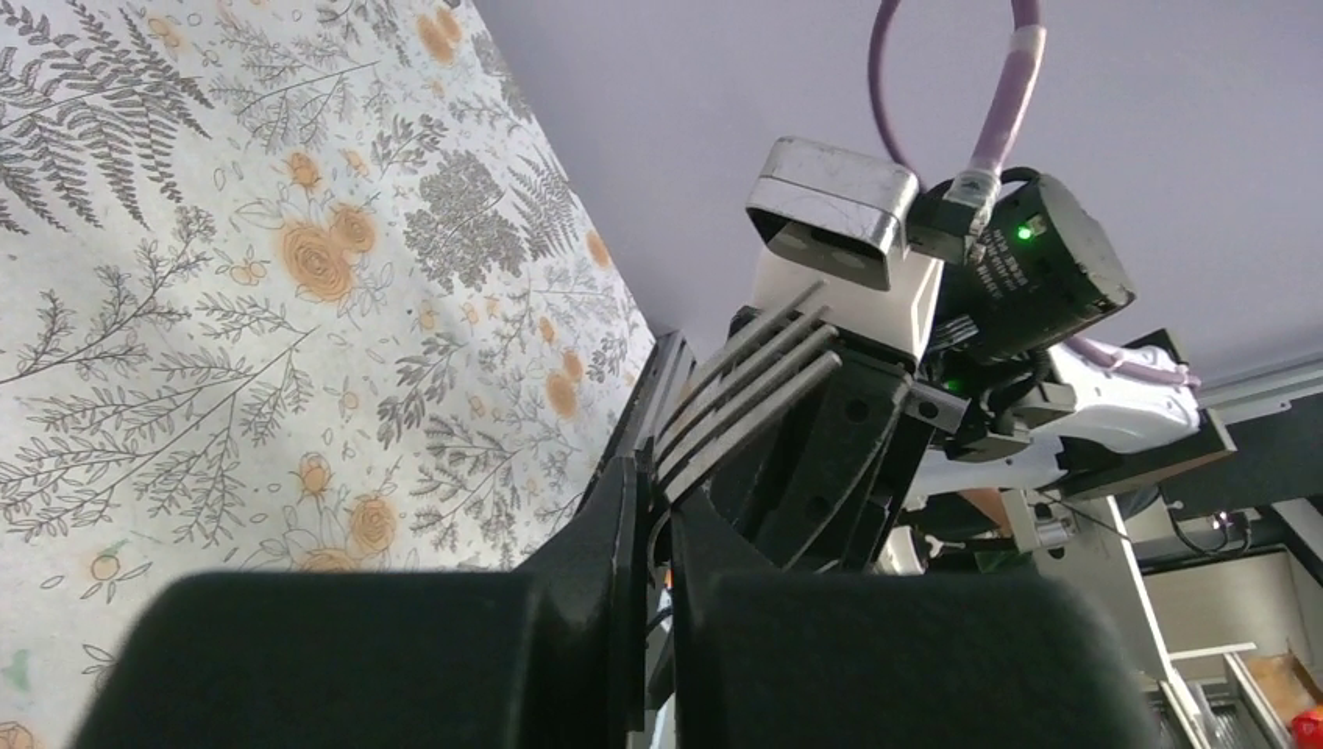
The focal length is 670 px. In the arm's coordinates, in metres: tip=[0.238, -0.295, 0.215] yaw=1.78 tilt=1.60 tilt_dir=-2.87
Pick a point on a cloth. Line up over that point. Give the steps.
Cloth: pixel (328, 342)
Where the gripper would land: (134, 650)
Gap right in the picture ≈ 0.010 m
Gap up in the picture ≈ 0.161 m
Picture right, in the arm's axes = (cos(yaw), sin(yaw)) = (cos(1.78), sin(1.78)) = (-0.208, 0.978)
Picture up, in the arm's axes = (-sin(yaw), cos(yaw)) = (-0.978, -0.208)
Move = gap right × picture right + gap up × picture up = 0.010 × (-0.208, 0.978) + 0.161 × (-0.978, -0.208) = (-0.160, -0.024) m
Goal = tip + move = (0.238, -0.295) + (-0.160, -0.024) = (0.078, -0.319) m
Distance to move = √((-0.160)² + (-0.024)²) = 0.162 m
Already lined up (within 0.02 m)? 0.162 ≥ 0.02, so no
